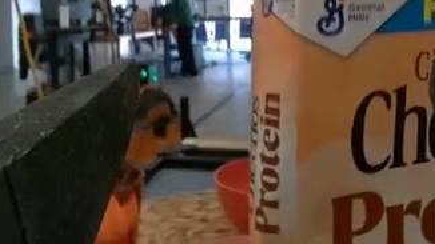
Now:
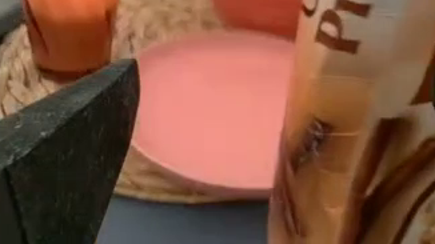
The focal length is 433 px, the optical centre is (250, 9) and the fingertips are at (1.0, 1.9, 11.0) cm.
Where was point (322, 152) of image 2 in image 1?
out of view
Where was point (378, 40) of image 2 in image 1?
[288, 223]
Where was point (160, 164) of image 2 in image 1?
out of view
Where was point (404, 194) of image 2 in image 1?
out of view
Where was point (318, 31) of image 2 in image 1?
[255, 222]
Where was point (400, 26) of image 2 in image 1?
[298, 212]
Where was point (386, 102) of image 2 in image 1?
out of view
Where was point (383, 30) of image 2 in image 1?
[289, 216]
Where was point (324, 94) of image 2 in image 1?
out of view
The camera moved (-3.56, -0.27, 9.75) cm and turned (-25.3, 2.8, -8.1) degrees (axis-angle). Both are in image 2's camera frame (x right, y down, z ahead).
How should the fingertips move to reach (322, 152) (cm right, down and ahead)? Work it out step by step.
Same point in image 1: out of view, so can't triangulate
Depth by eye: about 13.9 cm
Right of the camera = (x - centre x) * depth / focal length = (322 - 250) * 13.9 / 433 = 2.3 cm
Down from the camera = (y - centre y) * depth / focal length = (152 - 9) * 13.9 / 433 = 4.6 cm
Offset = (right, down, depth) - fingertips = (2.3, 4.6, 13.9) - (1.0, 1.9, 11.0) = (1.3, 2.7, 2.9) cm
Is that point where the fingertips would close? no
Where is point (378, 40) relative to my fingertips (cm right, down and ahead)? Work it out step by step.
Same point in image 1: (288, 223)
Lens distortion: small
Without the rotation = (288, 223) rotated by (25.3, -2.8, 8.1) degrees = (249, 18)
Disparity in x = 249 - 378 = -129 px
Pixels from centre = 249 - 250 = -1 px
Depth = (focal length * move right - pixels from centre * move ahead) / disparity = (433 * (-3.56) - (-1) * 9.75) / (-129) = (-1541.48 - (-9.75)) / (-129) = -1531.73 / (-129) = 11.9 cm
Right of the camera = (x - centre x) * depth / focal length = (378 - 250) * 11.9 / 433 = 3.5 cm
Down from the camera = (y - centre y) * depth / focal length = (40 - 9) * 11.9 / 433 = 0.9 cm
Offset = (right, down, depth) - fingertips = (3.5, 0.9, 11.9) - (1.0, 1.9, 11.0) = (2.5, -1.0, 0.9) cm
Is that point where the fingertips would close? maybe
